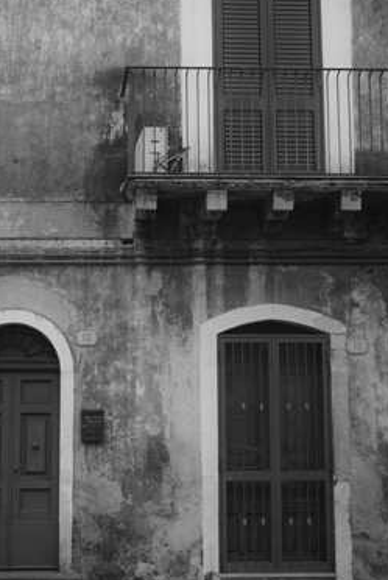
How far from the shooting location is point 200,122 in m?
10.6

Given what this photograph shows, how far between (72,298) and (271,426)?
257cm

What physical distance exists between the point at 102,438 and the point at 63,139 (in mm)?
3300

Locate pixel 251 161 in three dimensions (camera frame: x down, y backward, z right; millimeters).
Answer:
(-1433, -10682, 644)

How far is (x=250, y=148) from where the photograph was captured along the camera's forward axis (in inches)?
420

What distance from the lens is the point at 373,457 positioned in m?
10.6

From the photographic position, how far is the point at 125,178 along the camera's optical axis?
34.3 ft

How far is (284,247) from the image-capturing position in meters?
10.6

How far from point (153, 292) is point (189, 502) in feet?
7.45

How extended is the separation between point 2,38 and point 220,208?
3.25 metres

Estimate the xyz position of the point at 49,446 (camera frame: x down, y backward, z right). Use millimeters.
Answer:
(1695, -10530, -1574)

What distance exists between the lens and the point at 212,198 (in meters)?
9.85

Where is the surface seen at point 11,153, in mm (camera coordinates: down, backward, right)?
(-1513, -10553, -2027)

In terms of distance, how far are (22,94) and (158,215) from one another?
2.06 m

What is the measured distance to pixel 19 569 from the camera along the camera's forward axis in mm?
10345

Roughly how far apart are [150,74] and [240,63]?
1037mm

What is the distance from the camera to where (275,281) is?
10656 millimetres

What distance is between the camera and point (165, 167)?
10271 mm
